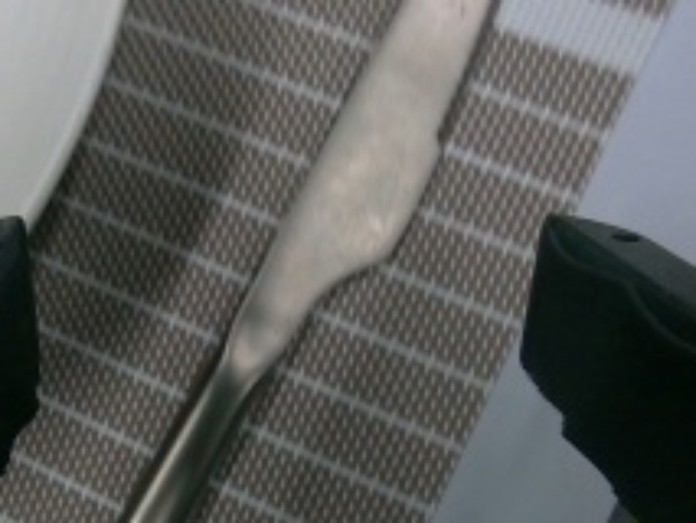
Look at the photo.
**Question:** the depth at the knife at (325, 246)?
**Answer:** 0.138 meters

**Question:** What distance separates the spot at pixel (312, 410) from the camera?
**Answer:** 0.137 meters

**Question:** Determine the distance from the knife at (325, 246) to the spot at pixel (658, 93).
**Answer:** 0.067 meters

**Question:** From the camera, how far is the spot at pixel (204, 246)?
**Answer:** 0.138 meters

